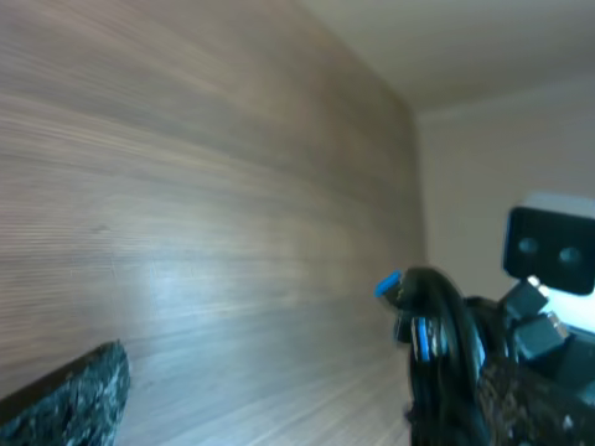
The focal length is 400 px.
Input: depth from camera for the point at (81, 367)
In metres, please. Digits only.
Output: 0.077
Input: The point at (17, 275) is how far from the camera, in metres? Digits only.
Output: 0.228
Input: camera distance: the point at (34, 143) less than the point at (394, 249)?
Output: yes
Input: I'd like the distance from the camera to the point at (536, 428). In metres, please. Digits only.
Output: 0.072
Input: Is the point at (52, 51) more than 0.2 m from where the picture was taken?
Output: yes
